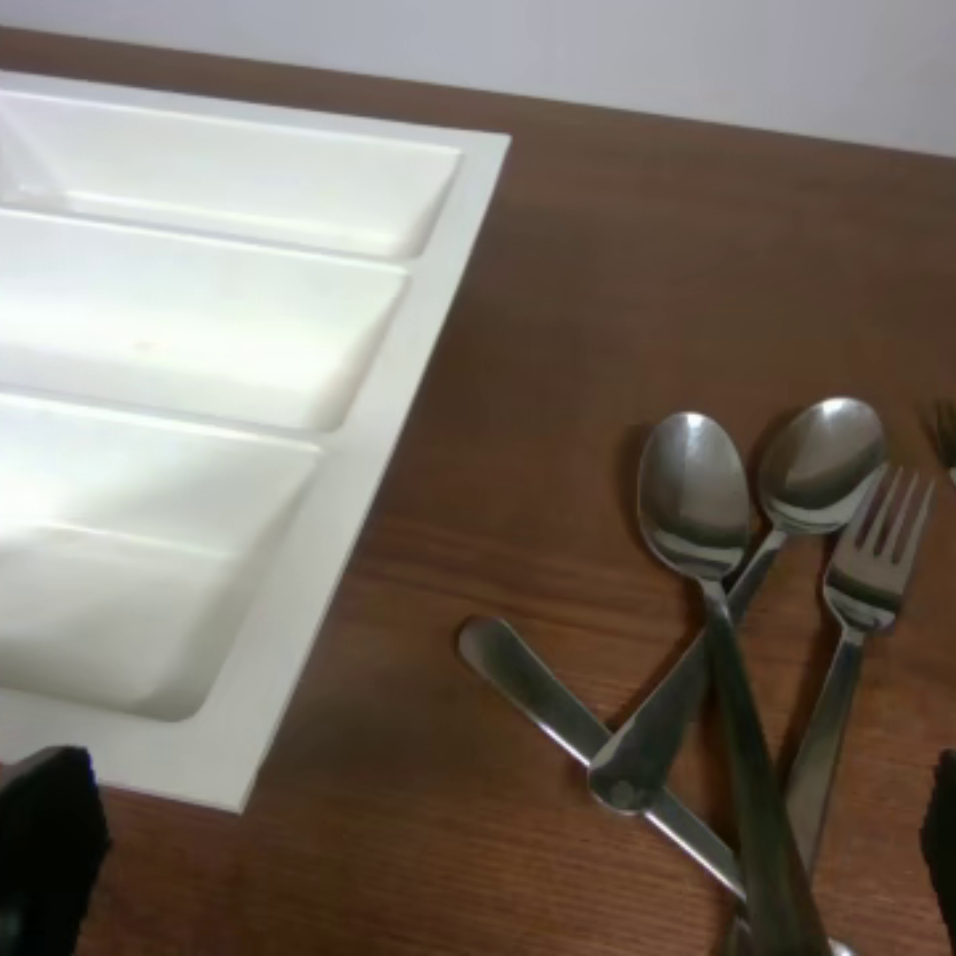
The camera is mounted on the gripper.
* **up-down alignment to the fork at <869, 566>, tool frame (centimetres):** down by 8.3
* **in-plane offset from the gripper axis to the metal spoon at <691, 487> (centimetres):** right by 6.4; down by 5.9
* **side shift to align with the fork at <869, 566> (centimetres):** right by 12.6
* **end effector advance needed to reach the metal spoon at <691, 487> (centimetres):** 20.4
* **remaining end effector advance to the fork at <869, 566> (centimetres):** 19.0
